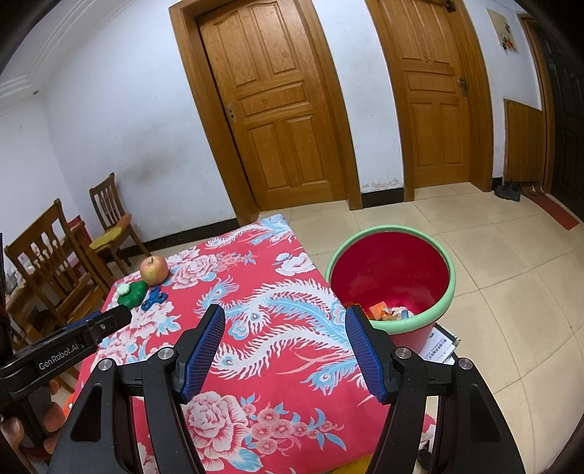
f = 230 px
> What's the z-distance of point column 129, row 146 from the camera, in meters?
The depth is 1.410 meters.
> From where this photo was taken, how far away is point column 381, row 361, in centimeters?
It's 7.4 centimeters away.
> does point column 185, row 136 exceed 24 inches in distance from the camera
yes
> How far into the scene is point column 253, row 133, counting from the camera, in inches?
Roughly 64.0 inches.
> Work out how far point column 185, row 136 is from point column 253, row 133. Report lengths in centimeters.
About 53.7 centimeters.
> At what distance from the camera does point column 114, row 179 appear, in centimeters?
148.4 centimeters or so.
